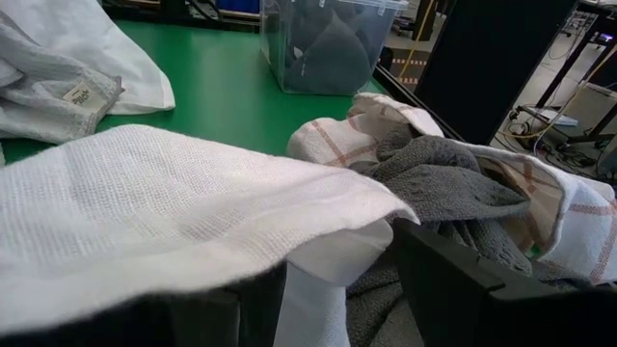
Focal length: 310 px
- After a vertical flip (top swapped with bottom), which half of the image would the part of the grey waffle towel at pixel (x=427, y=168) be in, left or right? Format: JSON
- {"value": "right"}
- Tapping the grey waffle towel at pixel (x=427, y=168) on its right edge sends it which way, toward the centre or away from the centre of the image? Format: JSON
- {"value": "toward the centre"}
